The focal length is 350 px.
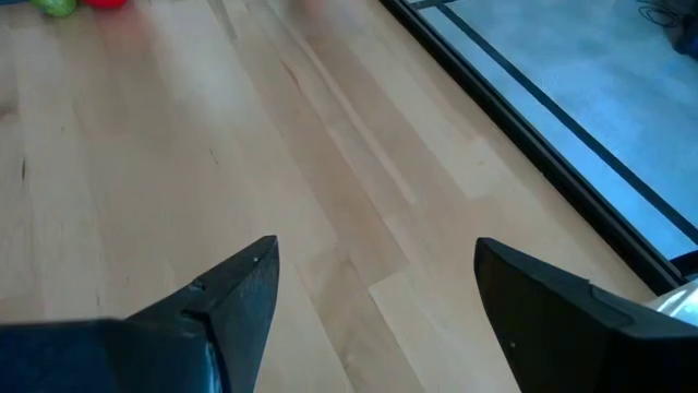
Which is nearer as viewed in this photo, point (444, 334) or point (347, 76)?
point (444, 334)

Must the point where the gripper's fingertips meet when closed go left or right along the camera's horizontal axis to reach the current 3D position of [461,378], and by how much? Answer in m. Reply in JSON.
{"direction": "right", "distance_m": 0.079}

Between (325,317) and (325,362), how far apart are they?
35 millimetres

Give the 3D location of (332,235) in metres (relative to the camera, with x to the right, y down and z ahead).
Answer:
(-0.015, 0.036, 0.330)

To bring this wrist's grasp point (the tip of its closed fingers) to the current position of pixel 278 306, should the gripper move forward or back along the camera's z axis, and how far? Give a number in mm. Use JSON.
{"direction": "forward", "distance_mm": 183}

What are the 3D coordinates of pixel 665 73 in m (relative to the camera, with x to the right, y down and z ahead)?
(1.784, -0.688, 1.973)

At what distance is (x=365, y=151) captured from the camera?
385 millimetres

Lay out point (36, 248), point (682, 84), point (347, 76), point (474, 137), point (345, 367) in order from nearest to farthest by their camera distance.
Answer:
point (345, 367), point (36, 248), point (474, 137), point (347, 76), point (682, 84)

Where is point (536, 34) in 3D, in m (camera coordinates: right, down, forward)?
(1.113, -0.958, 2.080)

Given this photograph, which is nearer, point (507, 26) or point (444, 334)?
point (444, 334)

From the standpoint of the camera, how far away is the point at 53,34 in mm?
440

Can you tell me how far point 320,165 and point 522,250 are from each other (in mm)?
217

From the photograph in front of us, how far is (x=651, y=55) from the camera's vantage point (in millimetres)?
2057

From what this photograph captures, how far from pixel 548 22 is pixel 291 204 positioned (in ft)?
8.144

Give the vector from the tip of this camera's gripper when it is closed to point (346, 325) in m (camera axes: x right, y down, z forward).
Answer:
(-0.012, 0.087, 0.179)

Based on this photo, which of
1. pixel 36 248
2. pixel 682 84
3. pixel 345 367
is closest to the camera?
pixel 345 367

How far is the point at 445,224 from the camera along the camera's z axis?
34.7 cm

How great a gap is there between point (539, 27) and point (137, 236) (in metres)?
2.485

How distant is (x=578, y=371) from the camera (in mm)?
67

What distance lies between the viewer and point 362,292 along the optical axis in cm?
30.4

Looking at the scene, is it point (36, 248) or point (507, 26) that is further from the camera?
point (507, 26)

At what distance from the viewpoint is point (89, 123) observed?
37.2 centimetres

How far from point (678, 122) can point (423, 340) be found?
220.7 cm

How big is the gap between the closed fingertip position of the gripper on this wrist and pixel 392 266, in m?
0.216

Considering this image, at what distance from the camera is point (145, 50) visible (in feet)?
1.441

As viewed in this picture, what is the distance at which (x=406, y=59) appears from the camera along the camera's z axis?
1.557 ft

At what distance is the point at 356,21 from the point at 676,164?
1.831m
